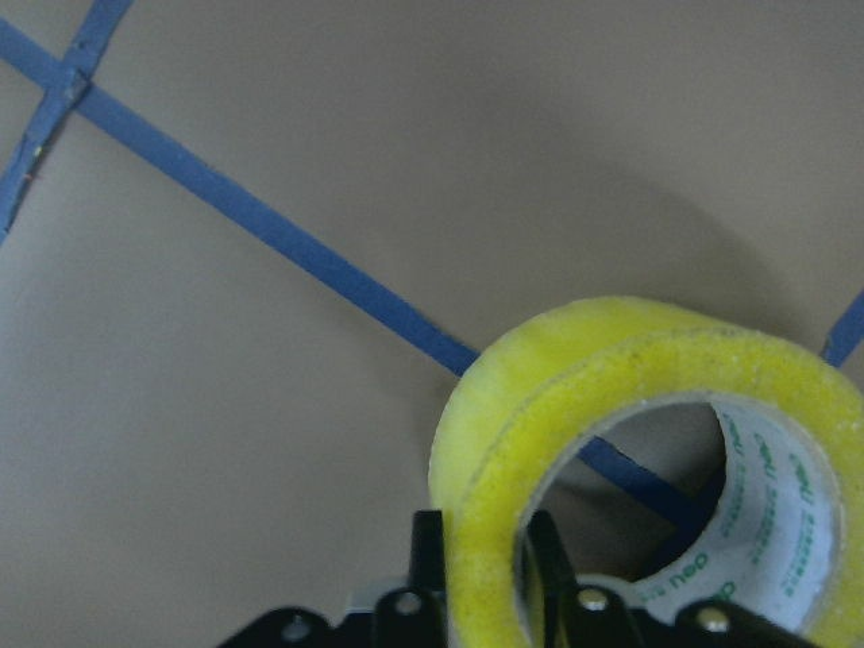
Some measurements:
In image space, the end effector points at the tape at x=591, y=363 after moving up.
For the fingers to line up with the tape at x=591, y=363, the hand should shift 2.3 cm to the right.
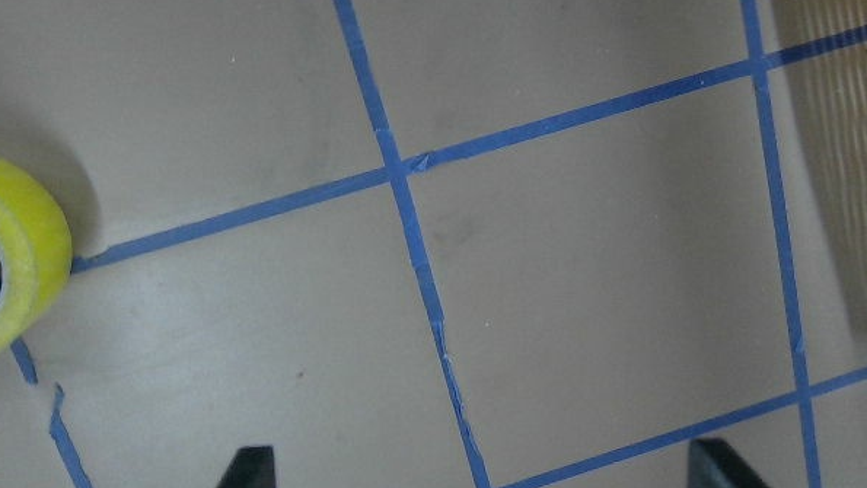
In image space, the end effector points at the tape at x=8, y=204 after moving up.
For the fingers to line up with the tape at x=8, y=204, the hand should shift 22.6 cm to the left.
